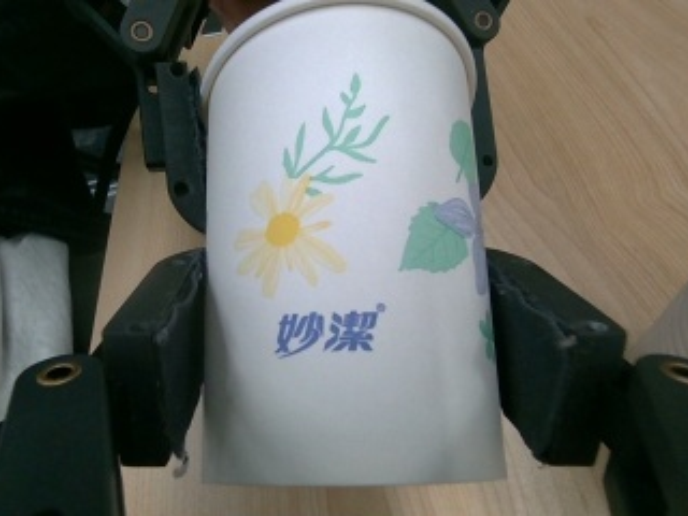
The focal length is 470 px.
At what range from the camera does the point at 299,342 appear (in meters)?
0.075

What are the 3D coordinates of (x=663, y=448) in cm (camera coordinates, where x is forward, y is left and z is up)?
(5.7, -3.6, -2.2)

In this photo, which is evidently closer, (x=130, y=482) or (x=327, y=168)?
(x=327, y=168)

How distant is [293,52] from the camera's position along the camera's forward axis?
8.0 centimetres

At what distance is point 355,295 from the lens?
0.071 m

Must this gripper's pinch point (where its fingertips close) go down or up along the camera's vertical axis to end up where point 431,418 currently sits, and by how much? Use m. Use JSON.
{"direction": "down", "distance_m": 0.017}

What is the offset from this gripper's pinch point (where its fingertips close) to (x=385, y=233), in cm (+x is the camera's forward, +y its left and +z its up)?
(-3.5, -0.8, 1.1)

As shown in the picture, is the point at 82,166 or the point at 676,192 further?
the point at 82,166

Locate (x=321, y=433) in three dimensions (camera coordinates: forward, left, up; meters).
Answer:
(0.066, 0.003, -0.025)

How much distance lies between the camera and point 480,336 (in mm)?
78

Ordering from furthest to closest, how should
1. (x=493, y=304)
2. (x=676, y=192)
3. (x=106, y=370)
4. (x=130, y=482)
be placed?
1. (x=676, y=192)
2. (x=130, y=482)
3. (x=493, y=304)
4. (x=106, y=370)

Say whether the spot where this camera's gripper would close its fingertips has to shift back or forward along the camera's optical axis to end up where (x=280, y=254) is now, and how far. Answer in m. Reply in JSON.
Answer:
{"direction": "back", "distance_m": 0.039}

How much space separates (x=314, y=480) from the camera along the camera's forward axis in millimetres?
76

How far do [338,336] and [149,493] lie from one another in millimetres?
170

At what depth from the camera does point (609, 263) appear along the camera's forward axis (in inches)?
8.98

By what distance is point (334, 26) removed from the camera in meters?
0.080

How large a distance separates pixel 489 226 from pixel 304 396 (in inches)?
7.92

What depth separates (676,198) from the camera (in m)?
0.245

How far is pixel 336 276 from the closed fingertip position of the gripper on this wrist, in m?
0.041

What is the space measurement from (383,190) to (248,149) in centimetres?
2.7

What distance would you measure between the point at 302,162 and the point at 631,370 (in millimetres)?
57

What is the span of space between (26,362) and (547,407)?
0.863ft

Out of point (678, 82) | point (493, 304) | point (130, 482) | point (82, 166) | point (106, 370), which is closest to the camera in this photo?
point (106, 370)

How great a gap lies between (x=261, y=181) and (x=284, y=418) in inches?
1.50

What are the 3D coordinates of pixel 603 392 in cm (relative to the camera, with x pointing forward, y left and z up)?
(7.0, -3.7, -1.9)

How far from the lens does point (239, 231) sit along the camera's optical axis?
7.8 cm
